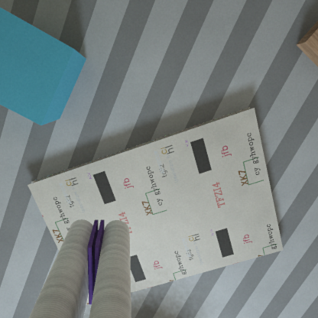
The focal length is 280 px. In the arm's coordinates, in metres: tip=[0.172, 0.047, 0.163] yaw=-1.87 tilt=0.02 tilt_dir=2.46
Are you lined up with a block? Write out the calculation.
Block: at (24, 68)
Going straight down, the gripper lands at: (114, 172)
Gap right in the picture ≈ -0.049 m
Gap up in the picture ≈ 0.071 m
Picture right, in the arm's axes = (cos(yaw), sin(yaw)) = (cos(-1.87), sin(-1.87)) = (-0.295, -0.956)
Picture up, in the arm's axes = (-sin(yaw), cos(yaw)) = (0.956, -0.295)
Move = gap right × picture right + gap up × picture up = -0.049 × (-0.295, -0.956) + 0.071 × (0.956, -0.295) = (0.082, 0.026) m
Goal = tip + move = (0.172, 0.047) + (0.082, 0.026) = (0.254, 0.073) m
Length of the move = √(0.082² + 0.026²) = 0.086 m
Lined up (within 0.02 m)? 0.086 ≥ 0.02, so no
